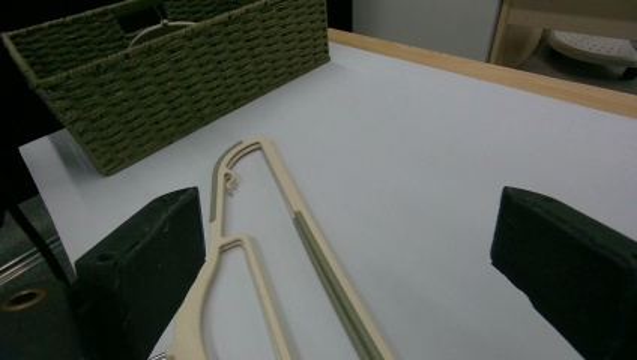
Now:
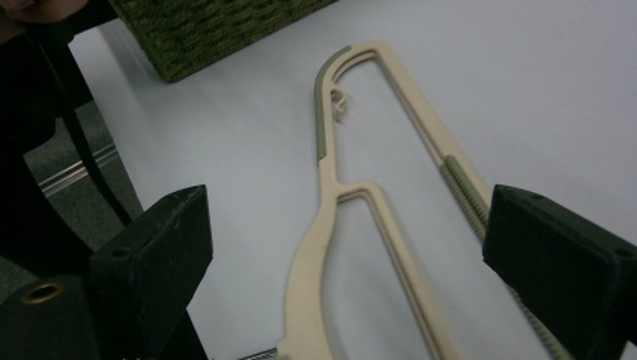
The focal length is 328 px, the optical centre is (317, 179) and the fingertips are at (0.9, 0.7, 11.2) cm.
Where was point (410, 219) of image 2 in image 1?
[270, 258]
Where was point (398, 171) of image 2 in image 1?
[266, 226]
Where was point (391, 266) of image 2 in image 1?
[255, 296]
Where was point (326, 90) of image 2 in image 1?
[221, 173]
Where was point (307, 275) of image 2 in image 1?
[193, 302]
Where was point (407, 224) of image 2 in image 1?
[268, 262]
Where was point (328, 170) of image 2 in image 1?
[215, 229]
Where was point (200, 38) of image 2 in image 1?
[130, 142]
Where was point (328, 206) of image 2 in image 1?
[212, 253]
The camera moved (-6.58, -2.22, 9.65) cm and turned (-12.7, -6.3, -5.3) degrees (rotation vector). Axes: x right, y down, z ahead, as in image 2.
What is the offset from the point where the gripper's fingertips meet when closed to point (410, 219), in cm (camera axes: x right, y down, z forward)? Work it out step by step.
In image 1: (270, 258)
Lens distortion: small
Without the rotation = (270, 258) rotated by (12.7, 6.3, 5.3) degrees = (304, 181)
Shift in x = 304 - 410 = -106 px
Pixels from centre = 304 - 317 = -13 px
Depth = (focal length * move right - pixels from centre * move ahead) / shift = (328 * (-6.58) - (-13) * 9.65) / (-106) = (-2158.24 - (-125.45)) / (-106) = -2032.79 / (-106) = 19.2 cm
Right of the camera = (x - centre x) * depth / focal length = (410 - 317) * 19.2 / 328 = 5.4 cm
Down from the camera = (y - centre y) * depth / focal length = (219 - 179) * 19.2 / 328 = 2.3 cm
From the fingertips = (right, down, depth) - fingertips = (5.4, 2.3, 19.2) - (0.9, 0.7, 11.2) = (4.5, 1.6, 8.0) cm
Between the fingers? no
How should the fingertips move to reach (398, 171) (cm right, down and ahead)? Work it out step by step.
In image 1: (266, 226)
Lens distortion: small
Without the rotation = (266, 226) rotated by (12.7, 6.3, 5.3) degrees = (302, 150)
Shift in x = 302 - 398 = -96 px
Pixels from centre = 302 - 317 = -15 px
Depth = (focal length * move right - pixels from centre * move ahead) / shift = (328 * (-6.58) - (-15) * 9.65) / (-96) = (-2158.24 - (-144.75)) / (-96) = -2013.49 / (-96) = 21.0 cm
Right of the camera = (x - centre x) * depth / focal length = (398 - 317) * 21.0 / 328 = 5.2 cm
Down from the camera = (y - centre y) * depth / focal length = (171 - 179) * 21.0 / 328 = -0.5 cm
From the fingertips = (right, down, depth) - fingertips = (5.2, -0.5, 21.0) - (0.9, 0.7, 11.2) = (4.3, -1.2, 9.8) cm
Between the fingers? no
